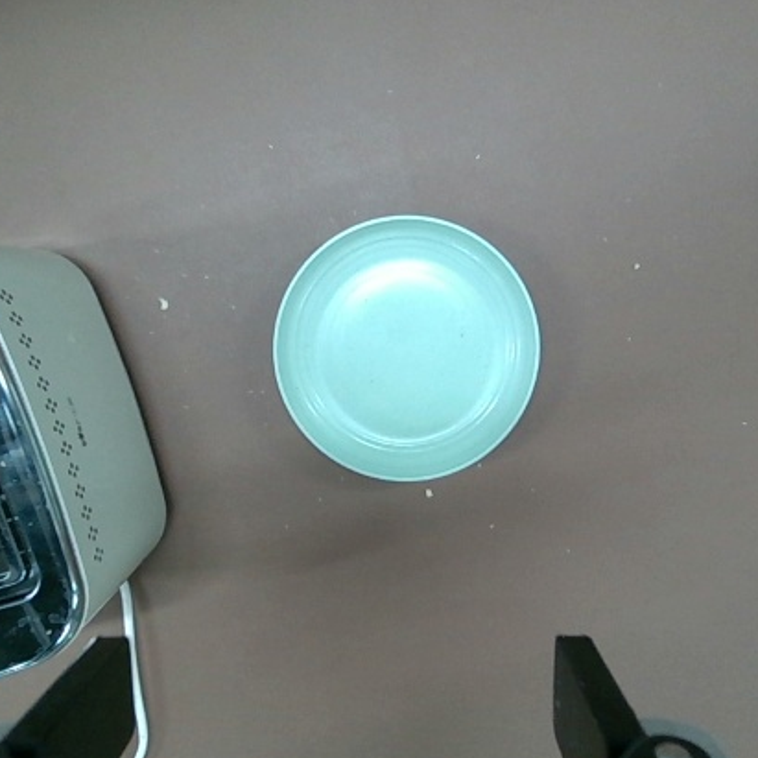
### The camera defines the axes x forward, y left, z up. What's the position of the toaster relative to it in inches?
(16.9, 7.5, -1.1)

